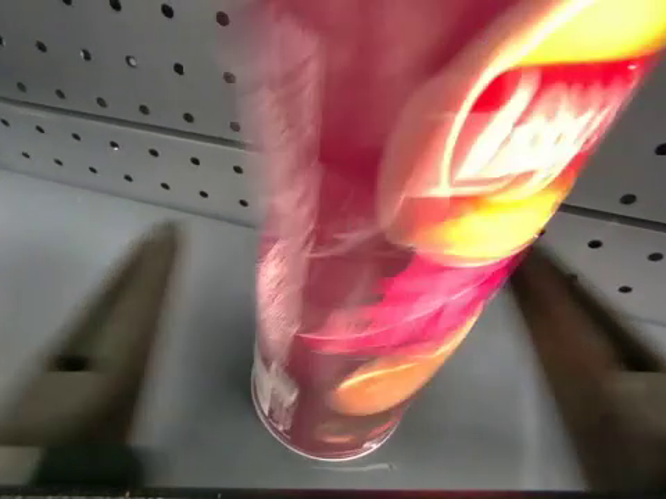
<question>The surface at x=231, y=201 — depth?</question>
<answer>26.0cm.</answer>
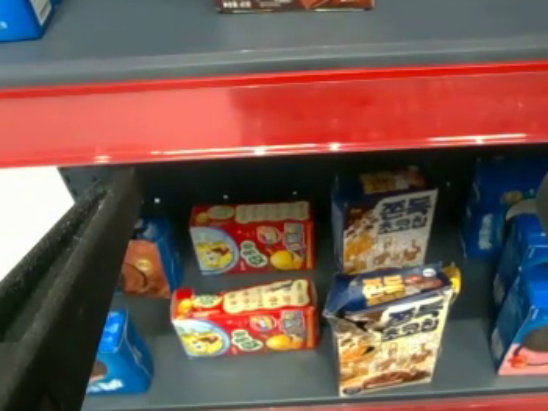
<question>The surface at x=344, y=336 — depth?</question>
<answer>45.8cm.</answer>
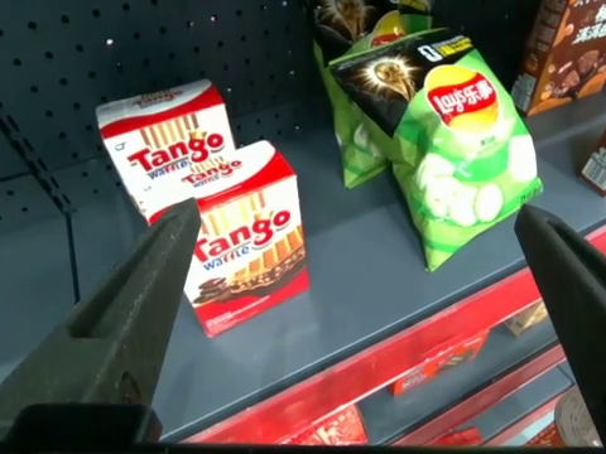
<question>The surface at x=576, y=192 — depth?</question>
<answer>42.3cm.</answer>
